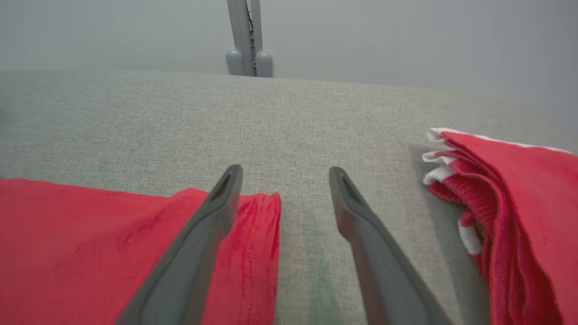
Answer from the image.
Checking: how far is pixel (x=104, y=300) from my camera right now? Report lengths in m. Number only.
0.114
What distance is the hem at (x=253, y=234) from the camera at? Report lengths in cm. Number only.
13.2
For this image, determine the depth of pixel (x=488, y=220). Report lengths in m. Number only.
0.116
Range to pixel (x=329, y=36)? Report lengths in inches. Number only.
18.1
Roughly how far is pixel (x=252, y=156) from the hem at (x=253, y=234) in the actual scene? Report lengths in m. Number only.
0.066
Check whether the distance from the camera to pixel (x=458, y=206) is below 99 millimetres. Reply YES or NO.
NO
